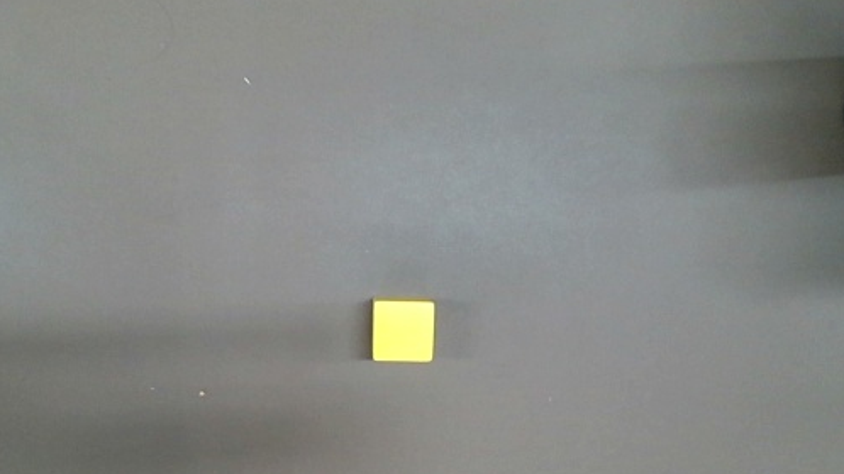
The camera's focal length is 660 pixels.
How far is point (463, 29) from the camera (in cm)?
54.6
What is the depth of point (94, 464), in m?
0.600
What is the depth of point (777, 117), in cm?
55.3
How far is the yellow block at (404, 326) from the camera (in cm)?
54.1
